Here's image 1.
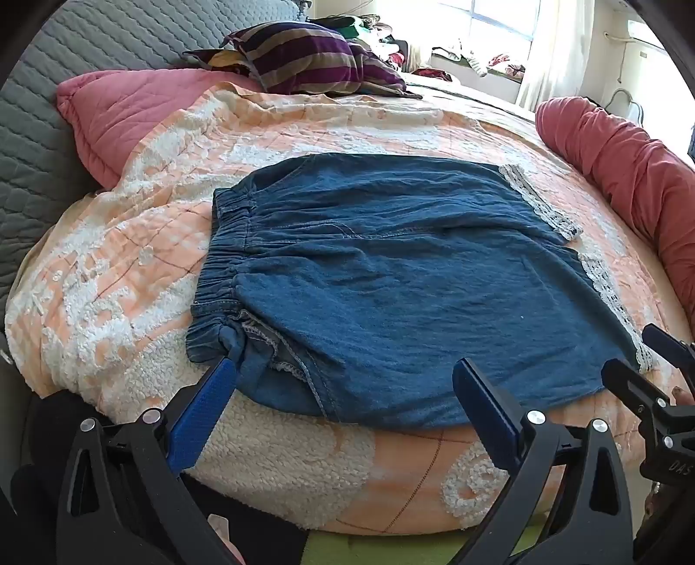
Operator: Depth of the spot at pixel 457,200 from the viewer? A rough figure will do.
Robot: I'd estimate 29 cm.
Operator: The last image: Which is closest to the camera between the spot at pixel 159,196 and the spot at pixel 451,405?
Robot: Should be the spot at pixel 451,405.
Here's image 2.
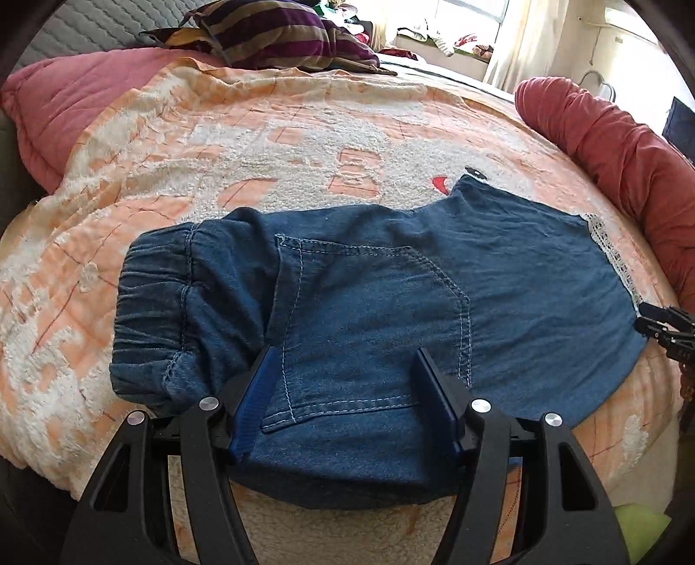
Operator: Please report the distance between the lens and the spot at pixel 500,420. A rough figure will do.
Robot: About 6 cm.
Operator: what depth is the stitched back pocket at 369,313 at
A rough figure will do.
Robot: Roughly 13 cm from the viewpoint.
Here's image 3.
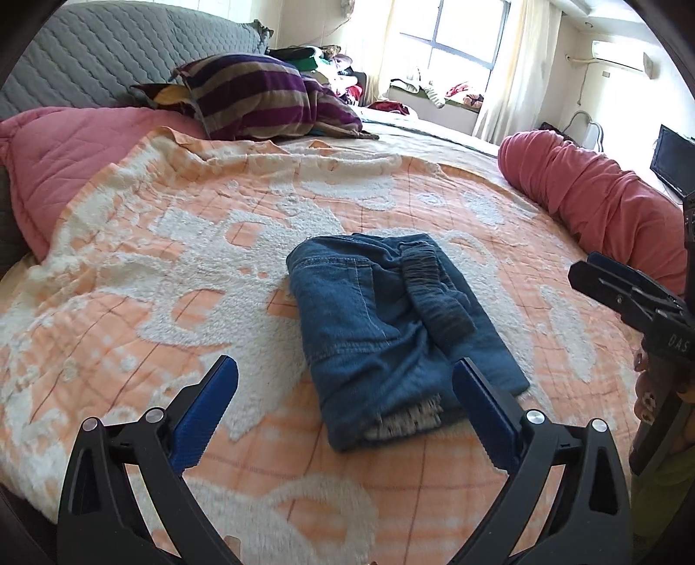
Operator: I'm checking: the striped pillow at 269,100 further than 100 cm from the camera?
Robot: No.
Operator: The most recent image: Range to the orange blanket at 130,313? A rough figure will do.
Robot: 20 cm, roughly.
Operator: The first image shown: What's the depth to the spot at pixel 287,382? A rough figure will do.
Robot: That's 14 cm.
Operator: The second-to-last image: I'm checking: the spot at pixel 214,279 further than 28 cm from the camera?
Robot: No.
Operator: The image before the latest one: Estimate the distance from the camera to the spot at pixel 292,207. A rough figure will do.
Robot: Looks like 21 cm.
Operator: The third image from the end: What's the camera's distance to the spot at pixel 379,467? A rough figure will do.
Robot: 13 cm from the camera.
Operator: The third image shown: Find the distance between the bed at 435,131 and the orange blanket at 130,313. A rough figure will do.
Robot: Close to 144 cm.
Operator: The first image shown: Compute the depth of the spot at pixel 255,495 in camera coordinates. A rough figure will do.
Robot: Its depth is about 12 cm.
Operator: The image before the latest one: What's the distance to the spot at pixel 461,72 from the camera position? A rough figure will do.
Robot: Maybe 188 cm.
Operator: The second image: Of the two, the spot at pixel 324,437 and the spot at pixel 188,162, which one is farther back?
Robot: That would be the spot at pixel 188,162.
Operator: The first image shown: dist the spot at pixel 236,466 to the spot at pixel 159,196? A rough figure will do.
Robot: Somewhere around 36 cm.
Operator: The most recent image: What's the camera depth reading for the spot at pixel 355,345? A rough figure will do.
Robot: Approximately 17 cm.
